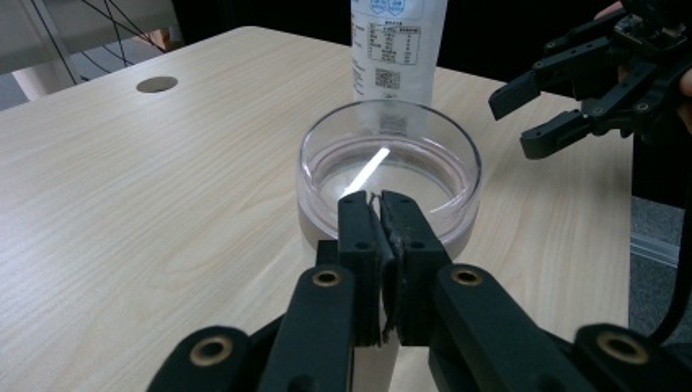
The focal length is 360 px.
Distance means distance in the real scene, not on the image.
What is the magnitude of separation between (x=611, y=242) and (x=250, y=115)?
0.348 m

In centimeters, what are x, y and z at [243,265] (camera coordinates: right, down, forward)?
(-6.8, 4.6, 23.7)

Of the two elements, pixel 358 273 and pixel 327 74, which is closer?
pixel 358 273

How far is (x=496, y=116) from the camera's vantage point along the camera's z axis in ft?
1.007

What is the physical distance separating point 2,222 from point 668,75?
0.471 metres

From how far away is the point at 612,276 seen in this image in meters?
0.236

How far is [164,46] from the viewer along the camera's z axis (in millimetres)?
1496

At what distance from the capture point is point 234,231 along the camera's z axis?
0.260 meters

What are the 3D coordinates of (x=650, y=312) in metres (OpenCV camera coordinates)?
(0.824, 0.315, 0.952)

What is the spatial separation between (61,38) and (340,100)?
140.3cm

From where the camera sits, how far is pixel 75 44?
4.276ft

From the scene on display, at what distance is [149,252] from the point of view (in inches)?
9.55

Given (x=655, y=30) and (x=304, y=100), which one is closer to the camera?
(x=655, y=30)

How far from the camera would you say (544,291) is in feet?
0.743

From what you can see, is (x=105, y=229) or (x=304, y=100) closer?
(x=105, y=229)

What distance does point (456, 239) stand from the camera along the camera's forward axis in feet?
0.411

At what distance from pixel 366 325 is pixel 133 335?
180 millimetres

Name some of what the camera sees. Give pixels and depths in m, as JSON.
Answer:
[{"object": "carton", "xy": [399, 57], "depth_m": 0.269}]
